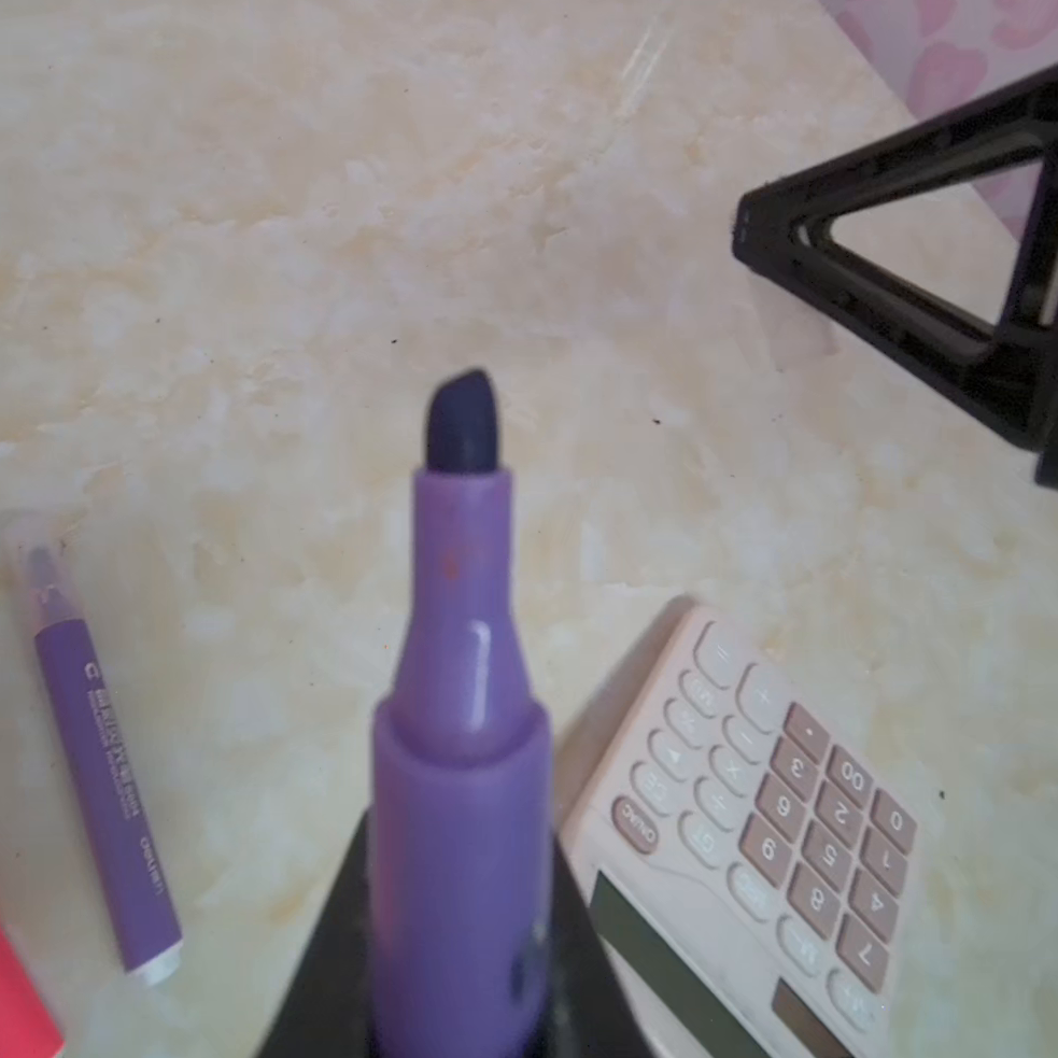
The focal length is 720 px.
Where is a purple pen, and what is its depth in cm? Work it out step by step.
Position in the image: (494, 951)
Opposite edges: (373, 724), (549, 725)
Size in the image = √((549 − 373)² + (725 − 724)²) = 176 px
True size ≈ 1.4 cm
Depth = focal length × true size / size in the image = 720 × 1.4 / 176 = 5.7 cm
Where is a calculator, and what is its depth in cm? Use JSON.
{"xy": [738, 834], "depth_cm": 25.2}
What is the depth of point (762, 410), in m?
0.372
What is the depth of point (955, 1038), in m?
0.263
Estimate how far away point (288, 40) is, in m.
0.388
